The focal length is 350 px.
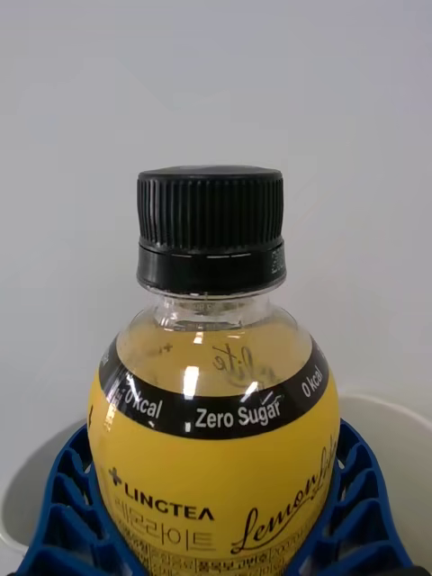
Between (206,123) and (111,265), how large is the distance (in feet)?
0.59

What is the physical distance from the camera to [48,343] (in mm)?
438

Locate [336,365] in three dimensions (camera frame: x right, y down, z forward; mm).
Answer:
(125, 79, 361)

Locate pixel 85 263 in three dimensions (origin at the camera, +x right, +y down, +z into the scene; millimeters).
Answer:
(-146, -29, 401)

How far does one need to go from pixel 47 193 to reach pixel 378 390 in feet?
1.35

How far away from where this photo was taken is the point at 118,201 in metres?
0.38

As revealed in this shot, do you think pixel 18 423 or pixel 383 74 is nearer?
pixel 383 74

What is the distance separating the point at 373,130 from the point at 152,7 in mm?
232

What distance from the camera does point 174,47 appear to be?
1.076 ft

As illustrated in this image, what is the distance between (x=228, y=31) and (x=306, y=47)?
7.2 cm

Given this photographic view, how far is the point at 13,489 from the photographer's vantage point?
0.30m

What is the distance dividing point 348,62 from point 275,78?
6.1cm

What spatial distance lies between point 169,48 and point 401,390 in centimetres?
40.2

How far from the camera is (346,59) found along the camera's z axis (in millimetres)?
291

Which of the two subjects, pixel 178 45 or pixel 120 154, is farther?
pixel 120 154

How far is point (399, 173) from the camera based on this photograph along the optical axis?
0.965ft

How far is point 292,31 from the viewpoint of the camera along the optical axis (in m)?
0.30

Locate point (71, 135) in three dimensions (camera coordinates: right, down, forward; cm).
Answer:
(-15.1, -16.1, 36.8)

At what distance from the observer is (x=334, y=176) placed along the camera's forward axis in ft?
1.01

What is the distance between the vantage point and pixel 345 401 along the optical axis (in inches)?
14.49

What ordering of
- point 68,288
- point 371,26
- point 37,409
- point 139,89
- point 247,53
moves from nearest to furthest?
point 371,26 < point 247,53 < point 139,89 < point 68,288 < point 37,409

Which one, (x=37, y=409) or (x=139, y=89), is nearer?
(x=139, y=89)

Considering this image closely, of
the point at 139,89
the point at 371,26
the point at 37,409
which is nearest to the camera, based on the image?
the point at 371,26
